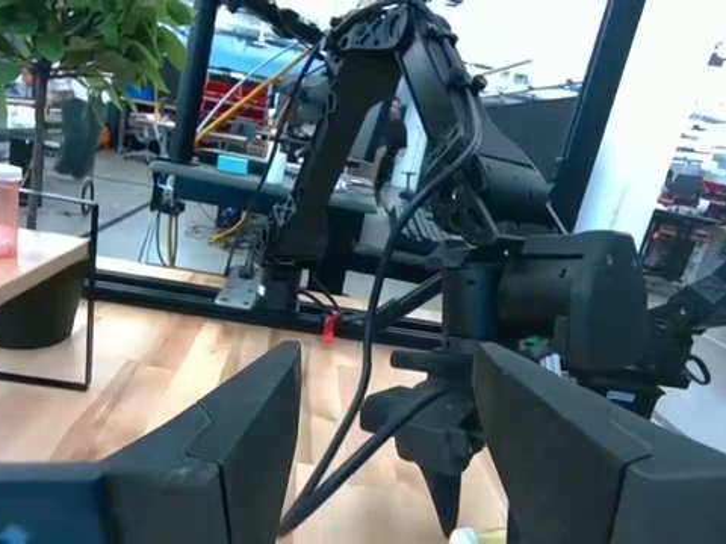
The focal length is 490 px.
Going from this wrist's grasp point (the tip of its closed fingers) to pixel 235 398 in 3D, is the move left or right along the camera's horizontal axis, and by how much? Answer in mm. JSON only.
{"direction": "left", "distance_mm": 26}

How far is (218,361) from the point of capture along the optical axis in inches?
21.75

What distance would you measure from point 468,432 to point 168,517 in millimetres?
267

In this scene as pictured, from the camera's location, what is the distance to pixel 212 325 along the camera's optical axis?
2.088 ft

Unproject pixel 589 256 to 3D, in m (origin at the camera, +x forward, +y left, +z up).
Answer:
(0.270, -0.123, 0.009)

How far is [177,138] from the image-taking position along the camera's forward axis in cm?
99.1

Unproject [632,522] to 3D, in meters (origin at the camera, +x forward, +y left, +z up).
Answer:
(0.057, -0.031, -0.029)

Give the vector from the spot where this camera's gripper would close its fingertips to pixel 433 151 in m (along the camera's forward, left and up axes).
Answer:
(0.265, -0.047, 0.111)

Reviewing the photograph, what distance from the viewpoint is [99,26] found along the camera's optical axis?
0.401 metres

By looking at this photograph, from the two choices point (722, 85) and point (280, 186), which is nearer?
point (280, 186)

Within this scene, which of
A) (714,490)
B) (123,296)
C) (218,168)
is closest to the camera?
(714,490)

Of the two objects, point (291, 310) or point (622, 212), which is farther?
point (622, 212)

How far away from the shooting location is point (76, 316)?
568 millimetres

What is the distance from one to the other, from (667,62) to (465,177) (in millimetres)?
4167

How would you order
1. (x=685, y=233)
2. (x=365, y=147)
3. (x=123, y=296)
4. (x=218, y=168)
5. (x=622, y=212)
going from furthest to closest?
(x=685, y=233), (x=622, y=212), (x=218, y=168), (x=365, y=147), (x=123, y=296)

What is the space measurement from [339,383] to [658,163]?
4.021m

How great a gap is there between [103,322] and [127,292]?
0.237 feet

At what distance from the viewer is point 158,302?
0.653 meters

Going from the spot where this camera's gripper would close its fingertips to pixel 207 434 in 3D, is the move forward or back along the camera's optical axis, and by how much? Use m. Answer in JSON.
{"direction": "back", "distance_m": 0.046}

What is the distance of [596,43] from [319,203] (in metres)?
0.399

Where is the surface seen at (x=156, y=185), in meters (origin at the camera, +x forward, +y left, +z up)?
(0.994, 0.427, 0.179)

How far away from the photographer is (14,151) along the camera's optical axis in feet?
11.423

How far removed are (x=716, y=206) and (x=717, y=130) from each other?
0.645 meters

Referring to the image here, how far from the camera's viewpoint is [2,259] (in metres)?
0.331

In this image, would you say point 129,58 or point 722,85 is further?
point 722,85

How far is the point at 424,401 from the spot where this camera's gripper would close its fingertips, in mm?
225

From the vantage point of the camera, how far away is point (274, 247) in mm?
637
